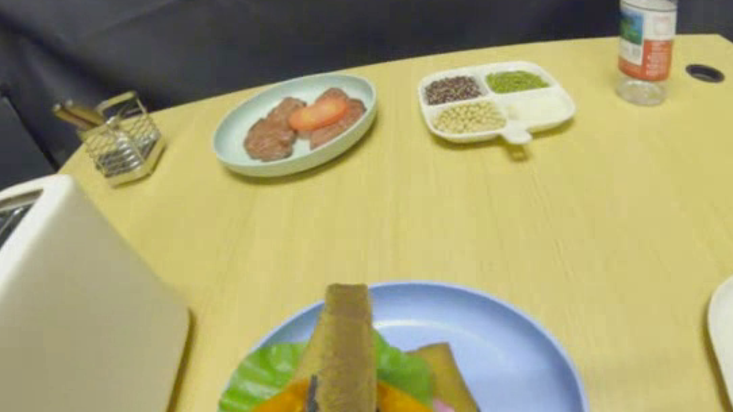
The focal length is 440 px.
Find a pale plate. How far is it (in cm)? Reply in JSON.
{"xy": [300, 88], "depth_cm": 57.1}
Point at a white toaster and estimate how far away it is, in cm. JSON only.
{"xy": [25, 372], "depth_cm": 13.8}
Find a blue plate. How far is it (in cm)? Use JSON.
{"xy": [517, 369], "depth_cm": 21.8}
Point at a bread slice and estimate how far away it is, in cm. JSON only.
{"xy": [451, 396], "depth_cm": 19.9}
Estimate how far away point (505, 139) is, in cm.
40.8
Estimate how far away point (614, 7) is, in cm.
62.7
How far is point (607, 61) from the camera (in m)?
0.501
